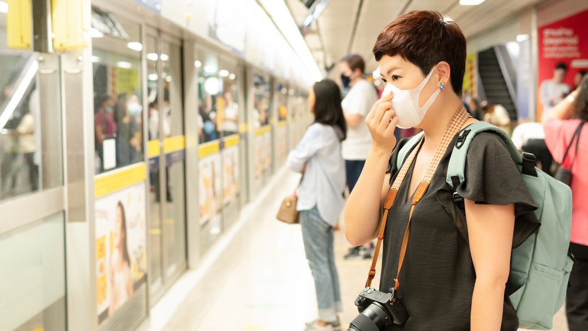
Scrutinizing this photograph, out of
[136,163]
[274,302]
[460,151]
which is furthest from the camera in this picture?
[274,302]

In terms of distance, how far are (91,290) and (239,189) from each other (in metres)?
4.92

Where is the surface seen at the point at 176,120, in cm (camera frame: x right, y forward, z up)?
(-103, 499, 40)

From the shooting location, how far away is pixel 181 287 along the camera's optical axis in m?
4.63

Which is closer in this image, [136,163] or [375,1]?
[136,163]

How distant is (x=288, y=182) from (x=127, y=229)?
8.65 metres

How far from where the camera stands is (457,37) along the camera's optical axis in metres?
1.33

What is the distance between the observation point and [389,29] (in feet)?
4.40

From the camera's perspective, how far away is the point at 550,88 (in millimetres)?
7996

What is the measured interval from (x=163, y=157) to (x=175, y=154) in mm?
415

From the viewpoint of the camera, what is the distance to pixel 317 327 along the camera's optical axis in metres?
3.61

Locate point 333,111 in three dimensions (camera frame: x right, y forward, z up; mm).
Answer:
(252, 3629, 340)

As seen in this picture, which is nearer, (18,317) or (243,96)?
(18,317)

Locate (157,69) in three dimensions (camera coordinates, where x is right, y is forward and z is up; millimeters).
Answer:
(-1067, 4457, 748)

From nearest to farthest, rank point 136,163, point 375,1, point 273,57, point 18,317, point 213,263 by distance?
point 18,317 → point 136,163 → point 213,263 → point 375,1 → point 273,57

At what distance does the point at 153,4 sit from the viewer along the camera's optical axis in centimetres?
337

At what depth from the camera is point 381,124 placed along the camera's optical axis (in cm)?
138

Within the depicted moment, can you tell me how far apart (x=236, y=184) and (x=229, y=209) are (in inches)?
27.5

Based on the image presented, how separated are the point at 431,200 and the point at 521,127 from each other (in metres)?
2.90

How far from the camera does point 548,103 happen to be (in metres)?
8.04

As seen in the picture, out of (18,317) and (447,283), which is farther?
(18,317)

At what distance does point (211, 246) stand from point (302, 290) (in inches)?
60.8

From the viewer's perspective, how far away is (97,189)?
9.61 ft
